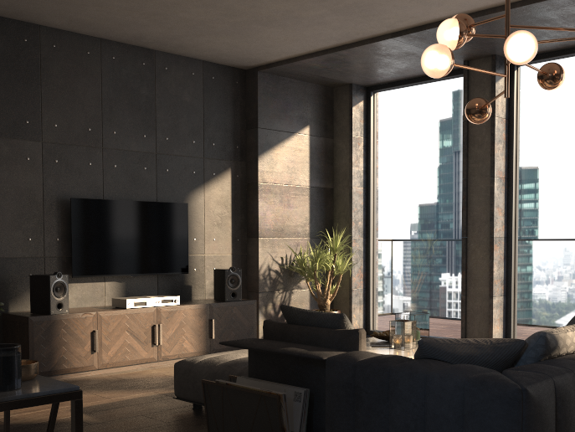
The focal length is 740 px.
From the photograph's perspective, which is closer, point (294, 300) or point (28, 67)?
point (28, 67)

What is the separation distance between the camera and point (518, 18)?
20.4ft

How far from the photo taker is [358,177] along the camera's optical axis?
28.9ft

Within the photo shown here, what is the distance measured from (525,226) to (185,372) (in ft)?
13.2

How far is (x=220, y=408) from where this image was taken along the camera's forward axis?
165 inches

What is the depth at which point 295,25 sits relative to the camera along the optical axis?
668 cm

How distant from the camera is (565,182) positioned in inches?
279

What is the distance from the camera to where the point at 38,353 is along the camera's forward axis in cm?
608

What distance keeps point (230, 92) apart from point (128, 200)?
180cm

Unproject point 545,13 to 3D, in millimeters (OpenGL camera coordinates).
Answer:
(2098, 1639, -6067)

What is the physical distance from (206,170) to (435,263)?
2712mm

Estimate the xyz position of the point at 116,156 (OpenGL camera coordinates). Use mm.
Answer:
(-1623, 553, -7238)

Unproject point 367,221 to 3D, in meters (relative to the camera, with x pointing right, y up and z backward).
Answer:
(0.96, -0.07, -8.88)

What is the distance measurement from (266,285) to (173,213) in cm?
138

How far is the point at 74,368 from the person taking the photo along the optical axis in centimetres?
629

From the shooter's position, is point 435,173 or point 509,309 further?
point 435,173

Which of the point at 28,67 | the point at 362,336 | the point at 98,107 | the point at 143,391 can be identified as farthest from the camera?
the point at 98,107

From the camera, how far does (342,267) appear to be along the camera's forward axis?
26.8 ft

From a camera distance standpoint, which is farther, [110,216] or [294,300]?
[294,300]

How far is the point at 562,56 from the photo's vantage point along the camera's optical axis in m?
7.15

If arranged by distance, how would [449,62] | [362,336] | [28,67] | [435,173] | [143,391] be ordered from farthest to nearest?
[435,173], [28,67], [143,391], [449,62], [362,336]

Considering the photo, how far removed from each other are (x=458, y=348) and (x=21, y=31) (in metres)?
5.00

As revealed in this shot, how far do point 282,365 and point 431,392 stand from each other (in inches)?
48.6
